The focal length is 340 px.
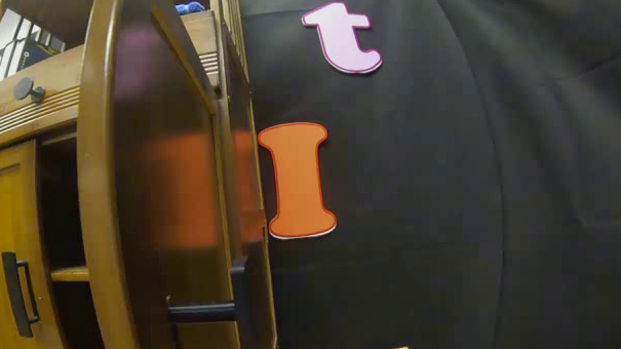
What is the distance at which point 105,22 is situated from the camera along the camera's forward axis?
112mm

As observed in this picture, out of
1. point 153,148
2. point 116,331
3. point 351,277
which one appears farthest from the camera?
point 351,277

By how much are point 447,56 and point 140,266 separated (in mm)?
955

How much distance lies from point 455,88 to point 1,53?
105.7 centimetres

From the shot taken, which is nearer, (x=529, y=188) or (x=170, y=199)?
(x=170, y=199)

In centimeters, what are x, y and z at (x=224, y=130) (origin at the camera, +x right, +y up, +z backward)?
(-8.8, 5.3, -33.4)

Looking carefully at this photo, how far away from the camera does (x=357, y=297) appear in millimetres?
686

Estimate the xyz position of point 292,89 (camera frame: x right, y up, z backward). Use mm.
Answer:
(-37, 228, -756)

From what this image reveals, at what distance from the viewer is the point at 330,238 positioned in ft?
2.307

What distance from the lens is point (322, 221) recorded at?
0.708 m

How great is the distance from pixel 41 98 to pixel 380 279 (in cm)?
74.1

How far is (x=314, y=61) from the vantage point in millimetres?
778

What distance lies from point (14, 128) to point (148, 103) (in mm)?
326

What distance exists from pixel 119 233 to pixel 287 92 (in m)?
0.691

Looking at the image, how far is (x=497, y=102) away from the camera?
2.544 feet

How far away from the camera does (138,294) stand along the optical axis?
111 mm

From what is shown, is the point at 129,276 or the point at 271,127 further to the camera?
the point at 271,127

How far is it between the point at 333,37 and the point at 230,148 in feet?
2.032

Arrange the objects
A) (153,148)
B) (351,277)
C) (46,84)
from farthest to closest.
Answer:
1. (351,277)
2. (46,84)
3. (153,148)

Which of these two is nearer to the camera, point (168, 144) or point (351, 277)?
point (168, 144)

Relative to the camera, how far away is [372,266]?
0.701m

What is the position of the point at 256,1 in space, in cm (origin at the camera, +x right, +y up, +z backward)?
(-12.3, 56.1, -80.4)

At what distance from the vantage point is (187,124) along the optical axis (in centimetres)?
22.7
